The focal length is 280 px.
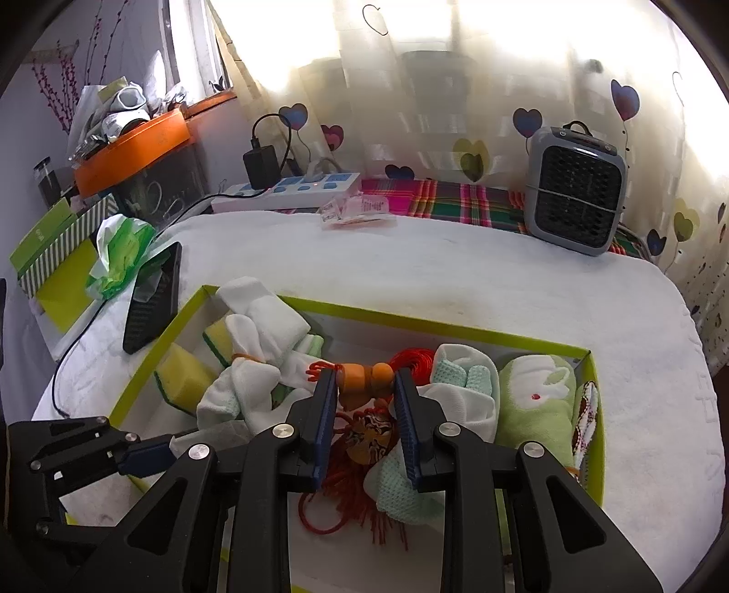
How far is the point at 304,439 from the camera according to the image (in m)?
0.075

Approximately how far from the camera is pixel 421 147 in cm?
36.3

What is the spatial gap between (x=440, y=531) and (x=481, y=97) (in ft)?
1.454

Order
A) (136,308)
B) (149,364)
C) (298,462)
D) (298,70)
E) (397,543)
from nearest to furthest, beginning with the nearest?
1. (298,462)
2. (397,543)
3. (149,364)
4. (136,308)
5. (298,70)

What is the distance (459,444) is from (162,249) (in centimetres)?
41.9

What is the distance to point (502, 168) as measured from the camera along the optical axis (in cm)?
33.9

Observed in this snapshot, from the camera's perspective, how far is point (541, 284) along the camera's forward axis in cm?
20.9

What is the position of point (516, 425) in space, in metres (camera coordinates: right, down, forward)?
(0.065, 0.050, 0.098)

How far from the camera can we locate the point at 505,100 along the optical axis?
0.259 metres

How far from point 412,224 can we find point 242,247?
0.194 meters

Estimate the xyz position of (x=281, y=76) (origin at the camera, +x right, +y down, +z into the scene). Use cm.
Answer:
(-12.1, -34.3, 30.3)

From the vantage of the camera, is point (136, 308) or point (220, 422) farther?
point (136, 308)

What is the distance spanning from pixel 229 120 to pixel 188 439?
21.74 inches

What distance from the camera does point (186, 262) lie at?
288 mm

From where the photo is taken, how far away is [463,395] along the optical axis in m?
0.099

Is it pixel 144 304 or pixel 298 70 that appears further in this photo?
pixel 298 70

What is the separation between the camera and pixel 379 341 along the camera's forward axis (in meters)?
0.168

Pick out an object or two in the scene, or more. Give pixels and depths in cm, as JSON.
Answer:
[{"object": "curtain", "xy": [455, 114], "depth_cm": 30.9}, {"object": "tassel", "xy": [356, 515], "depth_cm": 10.7}]
